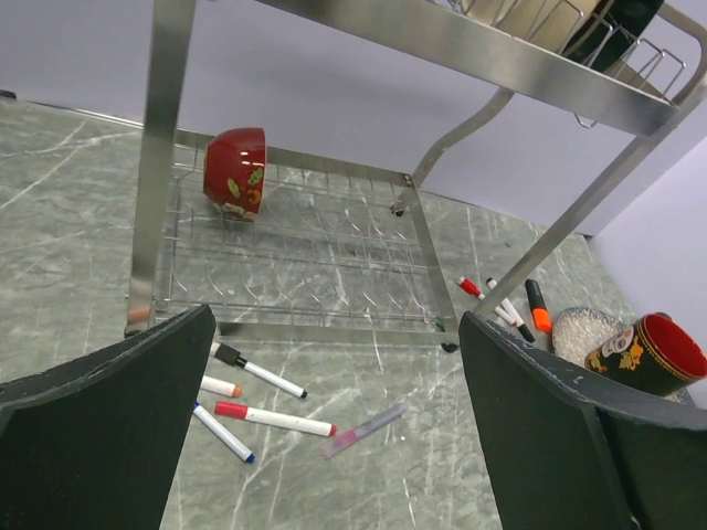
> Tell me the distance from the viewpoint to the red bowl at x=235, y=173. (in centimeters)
48.3 centimeters
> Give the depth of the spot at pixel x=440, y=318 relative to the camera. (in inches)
24.4 inches
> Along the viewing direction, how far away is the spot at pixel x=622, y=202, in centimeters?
92.7 centimeters
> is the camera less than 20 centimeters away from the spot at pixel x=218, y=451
no
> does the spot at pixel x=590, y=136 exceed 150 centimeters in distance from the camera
no
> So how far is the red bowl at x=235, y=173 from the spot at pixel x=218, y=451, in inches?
11.3 inches
